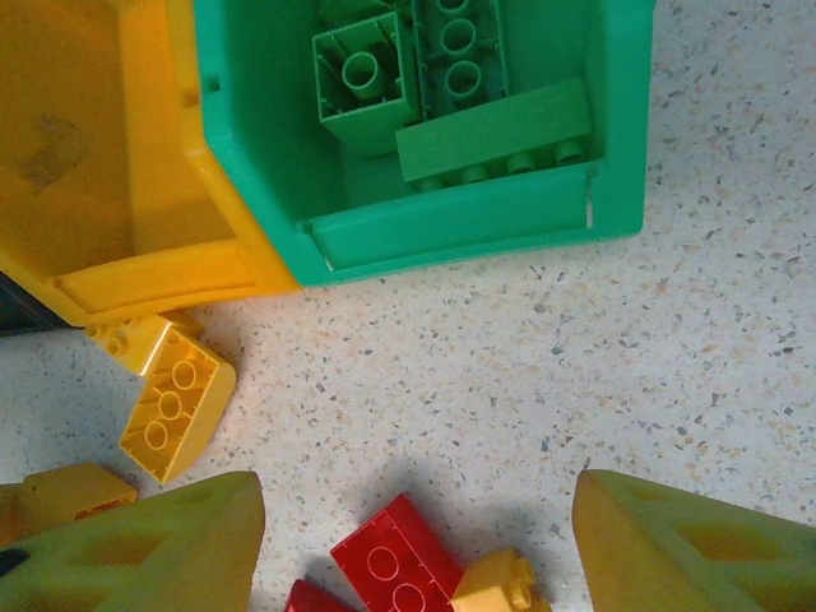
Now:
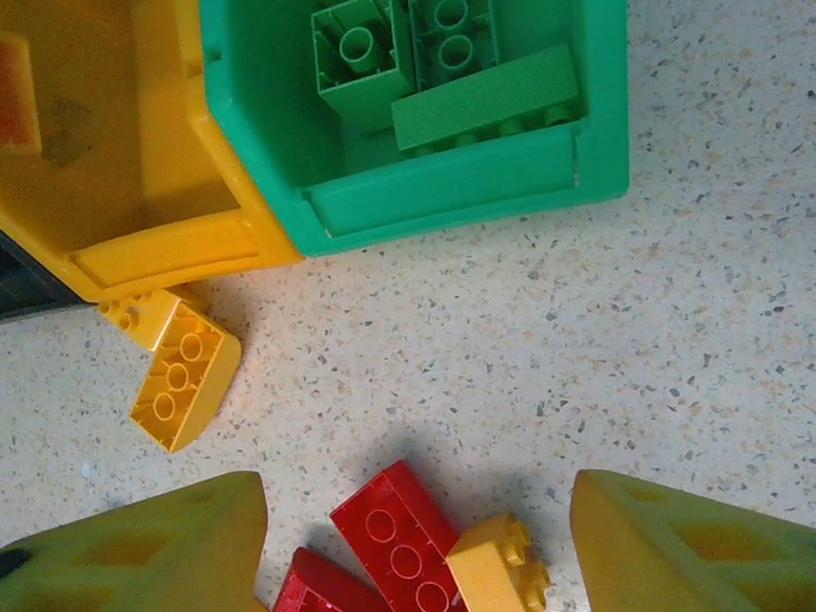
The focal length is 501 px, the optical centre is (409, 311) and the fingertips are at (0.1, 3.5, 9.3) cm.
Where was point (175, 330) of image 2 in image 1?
[166, 357]
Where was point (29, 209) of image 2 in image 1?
[10, 232]
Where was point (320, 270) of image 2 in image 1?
[318, 296]
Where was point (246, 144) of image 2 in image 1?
[245, 178]
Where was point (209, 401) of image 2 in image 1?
[203, 430]
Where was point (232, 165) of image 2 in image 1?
[230, 198]
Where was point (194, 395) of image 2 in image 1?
[187, 425]
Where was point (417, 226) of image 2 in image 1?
[422, 260]
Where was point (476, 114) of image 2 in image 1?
[484, 146]
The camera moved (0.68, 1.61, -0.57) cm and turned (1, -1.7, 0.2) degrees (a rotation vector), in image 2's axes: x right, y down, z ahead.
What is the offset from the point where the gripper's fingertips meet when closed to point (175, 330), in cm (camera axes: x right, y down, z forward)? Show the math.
Same point in image 1: (166, 357)
Lens distortion: small
Corrected for the turn = (166, 357) rotated by (-1, 1.7, -0.2) degrees = (184, 366)
Shift in y = 366 - 330 = 36 px
Pixels from centre = 366 - 311 = 55 px
Depth = (focal length · move down - pixels from centre · move ahead) / shift = (501 · 1.61 - 55 · (-0.57)) / 36 = (806.61 - (-31.35)) / 36 = 837.96 / 36 = 23.3 cm
Right of the camera = (x - centre x) · depth / focal length = (175 - 409) · 23.3 / 501 = -10.9 cm
Down from the camera = (y - centre y) · depth / focal length = (330 - 311) · 23.3 / 501 = 0.9 cm
From the fingertips = (right, down, depth) - fingertips = (-10.9, 0.9, 23.3) - (0.1, 3.5, 9.3) = (-11.0, -2.6, 14.0) cm
Between the fingers? no
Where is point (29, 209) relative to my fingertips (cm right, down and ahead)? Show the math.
Same point in image 1: (10, 232)
Lens distortion: small
Corrected for the turn = (10, 232) rotated by (-1, 1.7, -0.2) degrees = (34, 244)
Shift in y = 244 - 209 = 35 px
Pixels from centre = 244 - 311 = -67 px
Depth = (focal length · move down - pixels from centre · move ahead) / shift = (501 · 1.61 - (-67) · (-0.57)) / 35 = (806.61 - 38.19) / 35 = 768.42 / 35 = 22.0 cm
Right of the camera ≈ -16.9 cm
Down from the camera ≈ -4.5 cm
From the fingertips = (right, down, depth) - fingertips = (-16.9, -4.5, 22.0) - (0.1, 3.5, 9.3) = (-17.0, -8.0, 12.7) cm
Between the fingers? no
